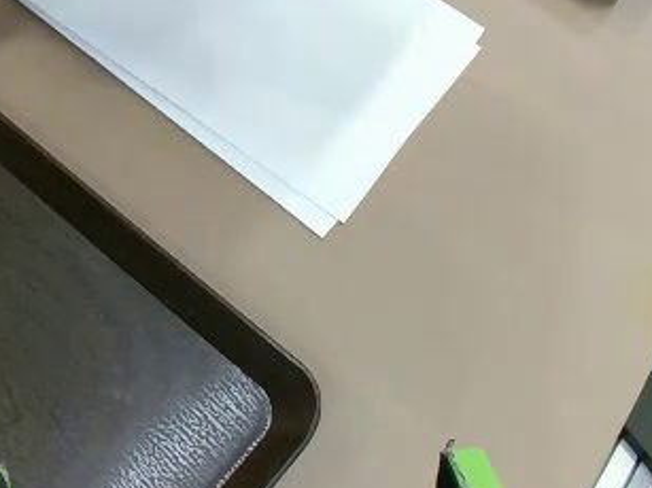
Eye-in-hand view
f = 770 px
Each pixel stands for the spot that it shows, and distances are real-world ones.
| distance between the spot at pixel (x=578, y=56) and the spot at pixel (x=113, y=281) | 16 inches |
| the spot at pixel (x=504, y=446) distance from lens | 18 inches |
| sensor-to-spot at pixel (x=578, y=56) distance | 24 inches |
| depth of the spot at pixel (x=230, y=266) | 18 inches |
